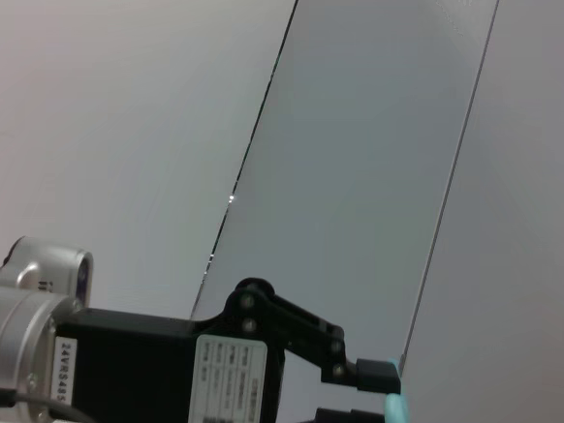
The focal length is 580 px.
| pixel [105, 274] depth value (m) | 0.81 |
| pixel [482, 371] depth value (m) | 0.54 |
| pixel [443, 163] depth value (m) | 0.64 |
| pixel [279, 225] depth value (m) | 0.82 |
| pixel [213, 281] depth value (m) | 0.89 |
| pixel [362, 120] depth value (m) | 0.76 |
